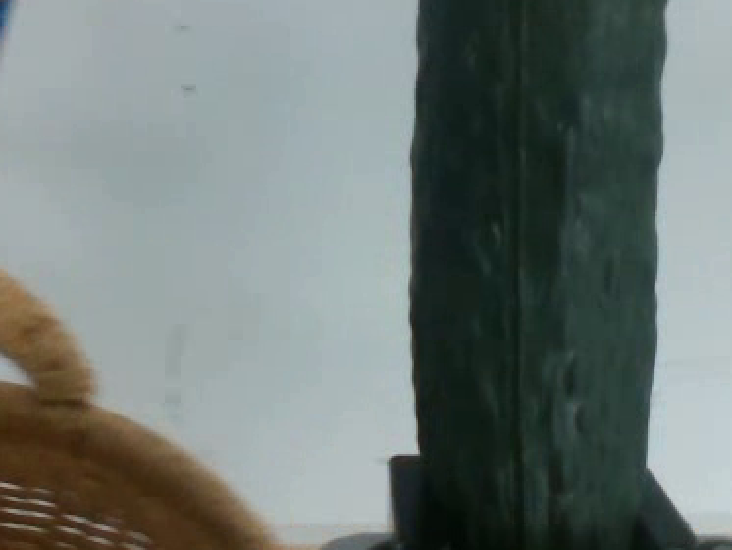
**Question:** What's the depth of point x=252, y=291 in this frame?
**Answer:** 474 millimetres.

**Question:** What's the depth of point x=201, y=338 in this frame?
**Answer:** 466 millimetres.

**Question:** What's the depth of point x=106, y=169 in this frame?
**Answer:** 516 millimetres.

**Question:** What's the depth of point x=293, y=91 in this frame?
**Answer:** 531 millimetres.

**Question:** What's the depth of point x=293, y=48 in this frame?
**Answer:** 545 millimetres.

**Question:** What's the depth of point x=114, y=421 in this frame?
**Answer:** 331 millimetres.

